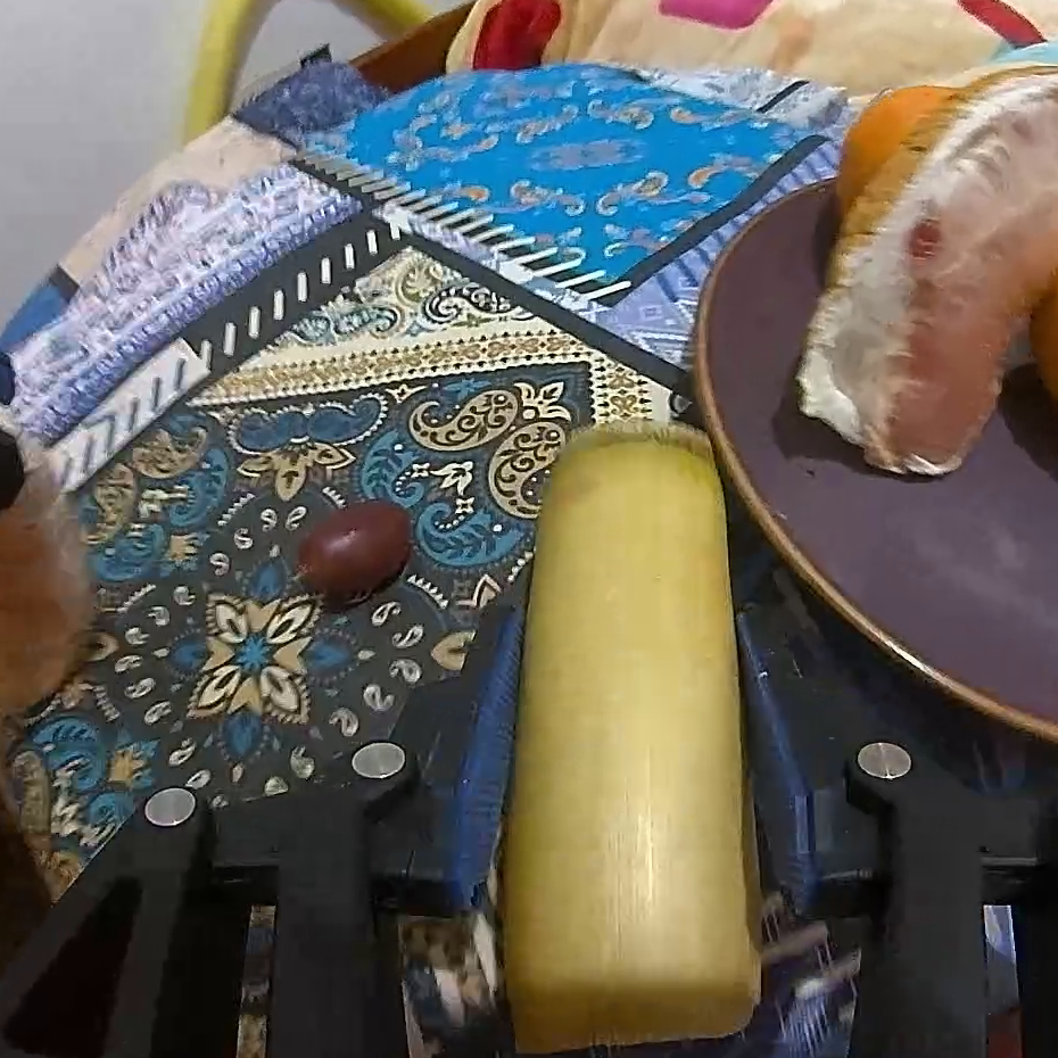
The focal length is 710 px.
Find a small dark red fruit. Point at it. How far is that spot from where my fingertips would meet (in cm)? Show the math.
Where the fingertips would meet: pixel (628, 653), depth ≈ 12.9 cm
Small dark red fruit: pixel (348, 554), depth ≈ 13.9 cm
Ahead = object depth − fingertip depth = 13.9 − 12.9 = 1.0 cm
Right of the fingertips ≈ -5.8 cm
Down from the fingertips ≈ -1.7 cm
Distance = √(ahead² + right² + down²) = √(1.0² + (-5.8)² + (-1.7)²) = 6.1 cm
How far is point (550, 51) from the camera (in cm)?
56.0
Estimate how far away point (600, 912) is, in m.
0.07
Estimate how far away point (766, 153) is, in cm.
24.5
